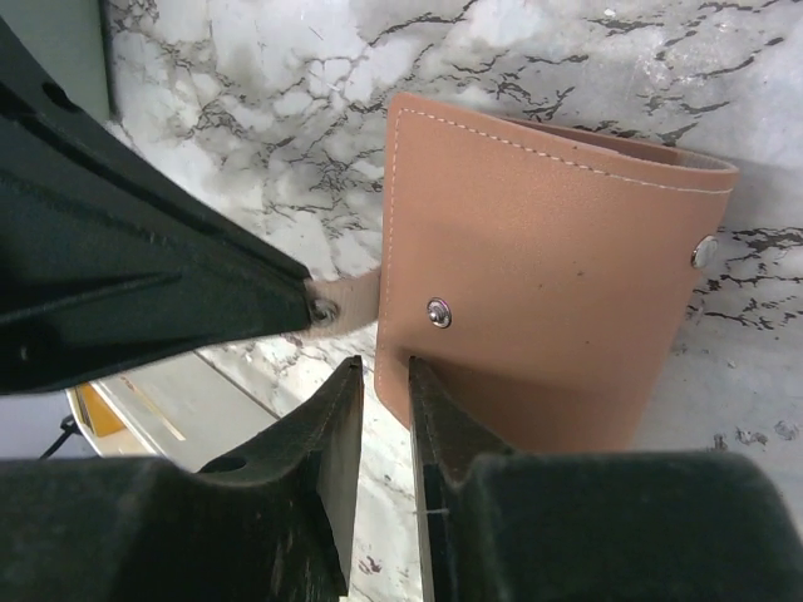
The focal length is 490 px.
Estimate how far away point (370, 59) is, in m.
0.160
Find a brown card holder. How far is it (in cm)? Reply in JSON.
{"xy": [556, 237], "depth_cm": 10.2}
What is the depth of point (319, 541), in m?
0.070
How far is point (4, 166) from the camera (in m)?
0.098
